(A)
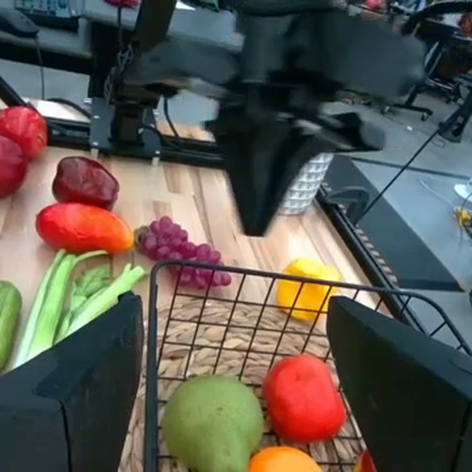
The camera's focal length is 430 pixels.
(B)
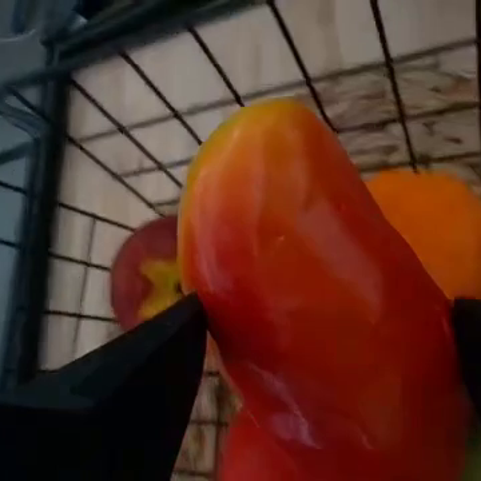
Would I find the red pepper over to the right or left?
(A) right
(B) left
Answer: (A) right
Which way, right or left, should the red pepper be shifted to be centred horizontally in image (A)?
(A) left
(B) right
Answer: (A) left
